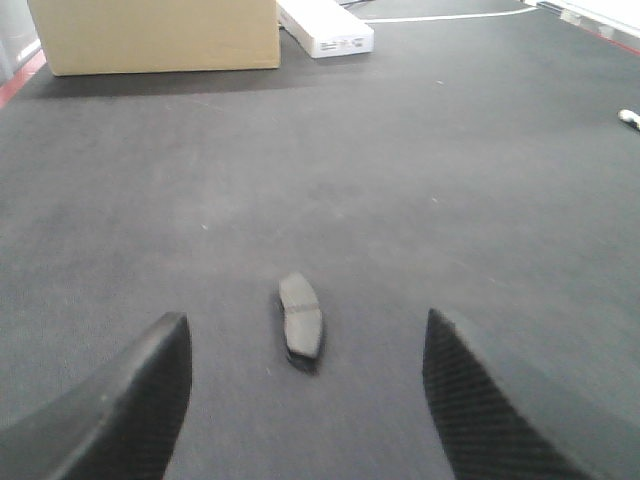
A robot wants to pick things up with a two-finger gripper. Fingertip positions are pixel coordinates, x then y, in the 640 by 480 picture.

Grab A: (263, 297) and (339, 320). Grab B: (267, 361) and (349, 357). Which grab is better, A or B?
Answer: A

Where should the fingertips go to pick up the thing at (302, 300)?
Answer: [[272, 322], [332, 316]]

